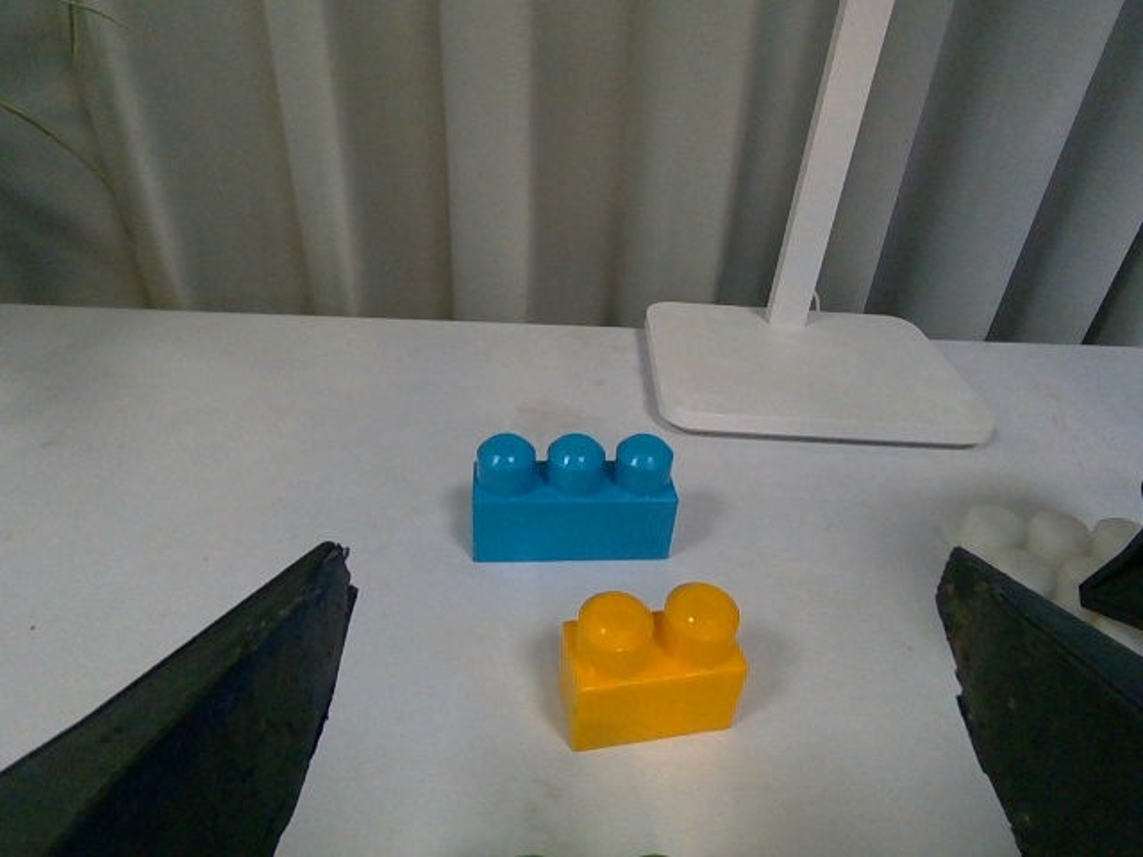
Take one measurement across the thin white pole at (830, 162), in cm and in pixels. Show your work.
Actual size ≈ 3.1 cm
Edge pixels: (803, 155), (848, 167)
Size in the image = sqrt((848 - 803)^2 + (167 - 155)^2) = 47 px
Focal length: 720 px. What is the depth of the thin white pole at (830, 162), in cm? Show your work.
Depth = focal length * actual size / size in the image = 720 * 3.1 / 47 = 47.5 cm
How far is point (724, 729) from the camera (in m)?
0.28
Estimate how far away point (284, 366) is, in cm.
50.5
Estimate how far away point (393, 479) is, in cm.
40.2
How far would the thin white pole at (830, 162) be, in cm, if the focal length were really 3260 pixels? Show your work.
Depth = focal length * actual size / size in the image = 3260 * 3.1 / 47 = 215.0 cm
